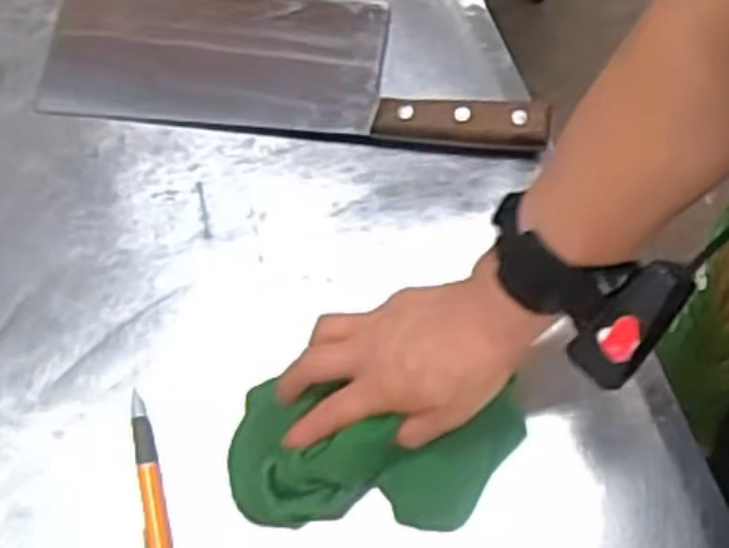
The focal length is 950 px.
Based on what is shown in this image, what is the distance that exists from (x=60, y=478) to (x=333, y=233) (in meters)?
0.221

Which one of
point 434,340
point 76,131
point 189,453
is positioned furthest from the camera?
point 76,131

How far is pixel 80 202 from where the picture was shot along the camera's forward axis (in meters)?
0.647

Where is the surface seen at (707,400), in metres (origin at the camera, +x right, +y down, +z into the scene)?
(0.402, 0.148, 1.067)

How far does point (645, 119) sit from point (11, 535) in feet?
1.373

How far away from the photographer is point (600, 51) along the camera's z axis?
1.421 meters

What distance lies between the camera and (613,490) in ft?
1.738

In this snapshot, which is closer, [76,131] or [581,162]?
[581,162]

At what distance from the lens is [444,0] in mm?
691

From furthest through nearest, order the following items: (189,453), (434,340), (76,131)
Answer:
(76,131) > (189,453) > (434,340)

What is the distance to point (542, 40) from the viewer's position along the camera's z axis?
4.712 ft

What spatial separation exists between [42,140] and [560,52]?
946 mm

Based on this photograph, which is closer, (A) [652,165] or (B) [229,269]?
(A) [652,165]

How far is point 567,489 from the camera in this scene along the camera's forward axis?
1.751 feet

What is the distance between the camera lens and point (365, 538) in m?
0.543

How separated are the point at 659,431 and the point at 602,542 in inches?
3.03

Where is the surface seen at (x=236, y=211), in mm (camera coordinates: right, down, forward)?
(-81, -40, 643)

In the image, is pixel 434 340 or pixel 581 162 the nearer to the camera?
pixel 581 162

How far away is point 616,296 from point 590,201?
57 mm

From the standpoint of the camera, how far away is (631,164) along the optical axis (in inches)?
15.82

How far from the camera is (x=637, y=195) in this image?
41.1 cm

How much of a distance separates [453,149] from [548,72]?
32.85 inches

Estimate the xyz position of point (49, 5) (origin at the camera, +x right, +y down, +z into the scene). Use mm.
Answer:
(-216, -187, 710)
